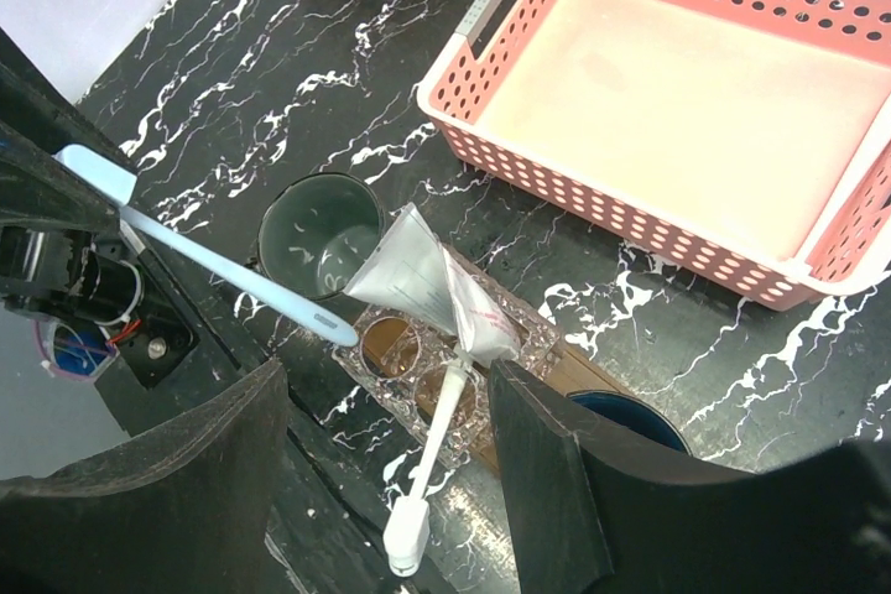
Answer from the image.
> Determine if the basket at <613, 217> is positioned left of the end effector.
No.
